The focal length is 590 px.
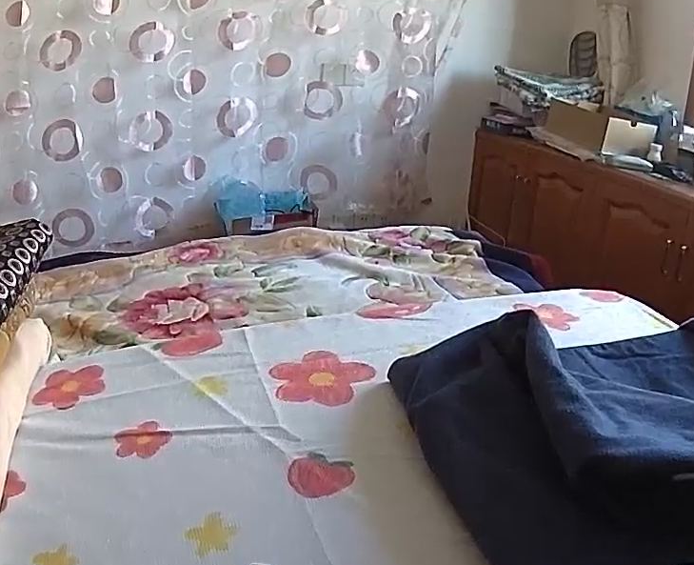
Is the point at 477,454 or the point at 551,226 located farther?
the point at 551,226

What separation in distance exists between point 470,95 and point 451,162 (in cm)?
28.5

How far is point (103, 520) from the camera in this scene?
0.254 m

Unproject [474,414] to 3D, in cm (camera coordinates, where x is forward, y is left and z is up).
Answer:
(30.0, -6.7, -6.9)

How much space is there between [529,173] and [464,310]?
1.671 m

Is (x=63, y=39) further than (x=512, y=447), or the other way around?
(x=63, y=39)

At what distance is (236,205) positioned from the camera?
6.556 feet

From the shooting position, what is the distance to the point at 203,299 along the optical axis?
1144 millimetres

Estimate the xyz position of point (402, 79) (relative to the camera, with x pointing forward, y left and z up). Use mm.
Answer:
(2124, -173, 767)

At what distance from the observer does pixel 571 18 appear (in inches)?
86.91

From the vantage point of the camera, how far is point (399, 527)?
252 millimetres

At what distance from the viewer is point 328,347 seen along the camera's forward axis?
0.416 meters

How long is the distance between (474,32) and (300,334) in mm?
2057

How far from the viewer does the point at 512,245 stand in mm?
2136

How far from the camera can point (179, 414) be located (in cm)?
33.9

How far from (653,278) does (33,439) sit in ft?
5.202

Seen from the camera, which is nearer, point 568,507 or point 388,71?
point 568,507

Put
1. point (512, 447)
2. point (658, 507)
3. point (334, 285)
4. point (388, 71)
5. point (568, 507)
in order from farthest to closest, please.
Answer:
1. point (388, 71)
2. point (334, 285)
3. point (512, 447)
4. point (568, 507)
5. point (658, 507)

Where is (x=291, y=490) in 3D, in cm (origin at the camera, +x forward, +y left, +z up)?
(27.6, 2.9, -9.9)

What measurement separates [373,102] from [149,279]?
1.204 meters

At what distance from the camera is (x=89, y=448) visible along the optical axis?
30.8 cm

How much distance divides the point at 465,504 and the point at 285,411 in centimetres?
12.9

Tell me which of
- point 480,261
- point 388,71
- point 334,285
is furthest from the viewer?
point 388,71
